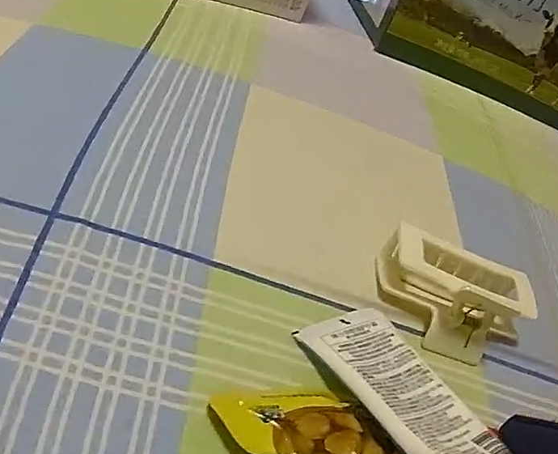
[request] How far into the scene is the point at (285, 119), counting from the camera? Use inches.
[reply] 15 in
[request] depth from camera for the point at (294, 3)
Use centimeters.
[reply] 49 cm
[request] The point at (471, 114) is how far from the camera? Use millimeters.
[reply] 507 mm
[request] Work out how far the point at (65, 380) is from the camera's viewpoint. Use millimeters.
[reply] 190 mm
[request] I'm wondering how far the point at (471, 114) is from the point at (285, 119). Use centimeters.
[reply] 22 cm
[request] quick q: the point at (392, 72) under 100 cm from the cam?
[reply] yes
